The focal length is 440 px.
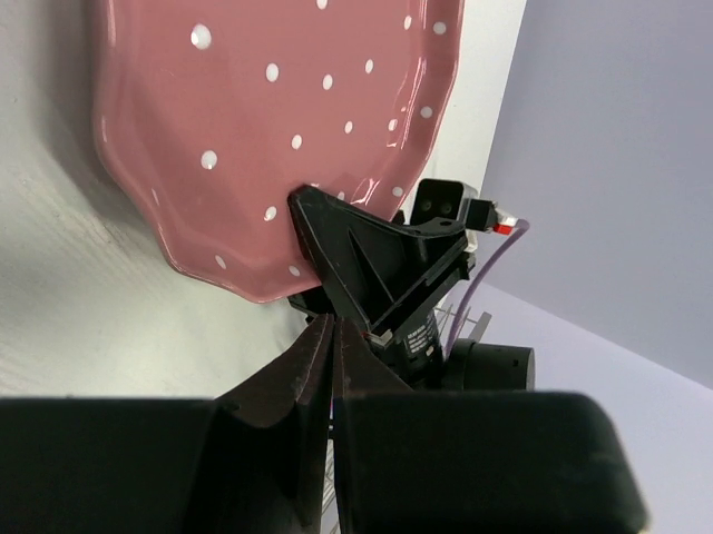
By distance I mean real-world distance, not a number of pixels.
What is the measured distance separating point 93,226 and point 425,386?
0.22 metres

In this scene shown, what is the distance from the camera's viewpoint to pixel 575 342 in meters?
0.98

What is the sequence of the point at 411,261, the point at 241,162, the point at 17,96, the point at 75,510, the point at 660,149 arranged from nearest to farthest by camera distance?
the point at 75,510 < the point at 17,96 < the point at 241,162 < the point at 411,261 < the point at 660,149

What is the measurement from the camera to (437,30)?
0.23m

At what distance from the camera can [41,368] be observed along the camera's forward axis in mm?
152

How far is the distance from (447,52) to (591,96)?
45.0 cm

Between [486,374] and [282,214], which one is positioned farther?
[486,374]

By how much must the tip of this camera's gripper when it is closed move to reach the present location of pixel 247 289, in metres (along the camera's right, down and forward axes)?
(-0.040, -0.010, 0.040)

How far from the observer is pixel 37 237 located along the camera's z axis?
0.430 ft

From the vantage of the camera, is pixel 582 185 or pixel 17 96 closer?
pixel 17 96

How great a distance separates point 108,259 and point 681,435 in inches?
42.24

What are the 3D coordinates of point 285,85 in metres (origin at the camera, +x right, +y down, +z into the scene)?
(-0.028, -0.078, 0.179)

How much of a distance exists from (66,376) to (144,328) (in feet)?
0.11

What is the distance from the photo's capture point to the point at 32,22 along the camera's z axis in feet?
0.35

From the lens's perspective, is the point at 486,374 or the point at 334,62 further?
the point at 486,374

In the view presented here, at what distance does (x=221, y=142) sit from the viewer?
16.3 cm

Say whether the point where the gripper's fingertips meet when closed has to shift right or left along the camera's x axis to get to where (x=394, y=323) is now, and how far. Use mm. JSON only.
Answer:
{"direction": "right", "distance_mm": 28}

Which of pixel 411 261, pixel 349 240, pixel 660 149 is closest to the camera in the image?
pixel 349 240

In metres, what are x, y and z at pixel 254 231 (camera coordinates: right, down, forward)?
(-0.044, -0.019, 0.194)

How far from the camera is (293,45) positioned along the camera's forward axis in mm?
174

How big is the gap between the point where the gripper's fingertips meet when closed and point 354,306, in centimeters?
7.0

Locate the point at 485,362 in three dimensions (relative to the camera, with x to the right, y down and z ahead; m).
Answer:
(0.088, 0.058, 0.287)

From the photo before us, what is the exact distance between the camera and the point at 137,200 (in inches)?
5.43

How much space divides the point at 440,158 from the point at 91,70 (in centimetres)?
39.0

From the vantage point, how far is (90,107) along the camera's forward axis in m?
0.13

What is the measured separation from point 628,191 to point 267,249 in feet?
2.13

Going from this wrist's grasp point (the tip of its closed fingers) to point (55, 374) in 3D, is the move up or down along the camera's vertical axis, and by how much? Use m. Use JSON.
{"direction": "down", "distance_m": 0.020}
